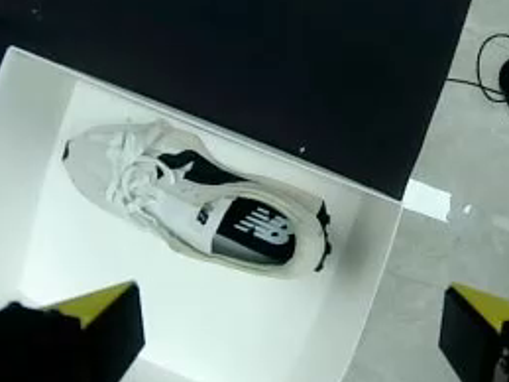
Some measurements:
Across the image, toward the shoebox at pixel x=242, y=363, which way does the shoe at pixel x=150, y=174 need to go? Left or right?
right
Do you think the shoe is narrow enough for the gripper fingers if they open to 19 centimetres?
yes
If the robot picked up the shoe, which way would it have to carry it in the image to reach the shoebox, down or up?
down
